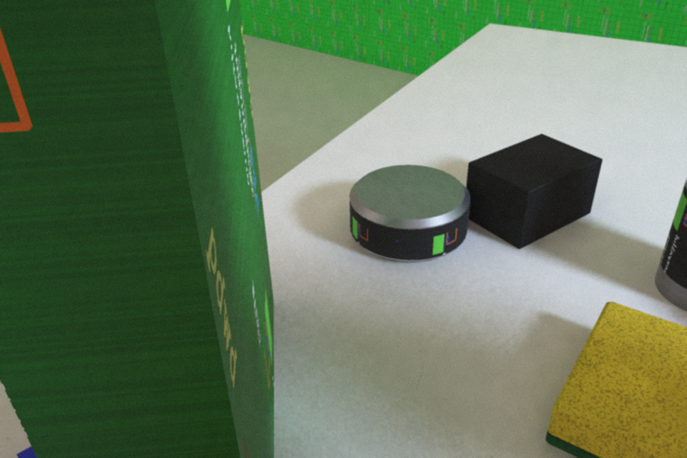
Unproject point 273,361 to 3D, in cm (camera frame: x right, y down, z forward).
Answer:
(-3.9, 7.4, 34.4)

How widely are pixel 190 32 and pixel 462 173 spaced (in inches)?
16.19

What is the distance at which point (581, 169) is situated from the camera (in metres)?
0.430

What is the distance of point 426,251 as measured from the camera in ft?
1.350

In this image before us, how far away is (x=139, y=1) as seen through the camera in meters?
0.101

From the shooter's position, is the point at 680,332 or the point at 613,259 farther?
the point at 613,259

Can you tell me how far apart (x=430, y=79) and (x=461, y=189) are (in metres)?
0.320

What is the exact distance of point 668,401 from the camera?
0.284 metres

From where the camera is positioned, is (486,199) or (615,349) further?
(486,199)

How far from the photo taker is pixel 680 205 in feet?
1.187

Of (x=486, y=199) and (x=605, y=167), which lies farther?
(x=605, y=167)

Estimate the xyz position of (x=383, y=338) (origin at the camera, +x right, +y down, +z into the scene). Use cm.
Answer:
(2.4, 6.4, 35.9)

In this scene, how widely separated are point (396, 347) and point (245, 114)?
0.526ft

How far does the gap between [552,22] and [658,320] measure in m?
2.741

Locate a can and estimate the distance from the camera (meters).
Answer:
[408, 212], 0.408 meters

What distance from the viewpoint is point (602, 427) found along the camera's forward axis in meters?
0.273

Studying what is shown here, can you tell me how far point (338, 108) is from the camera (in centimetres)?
300.8

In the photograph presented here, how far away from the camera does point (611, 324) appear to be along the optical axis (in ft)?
1.074
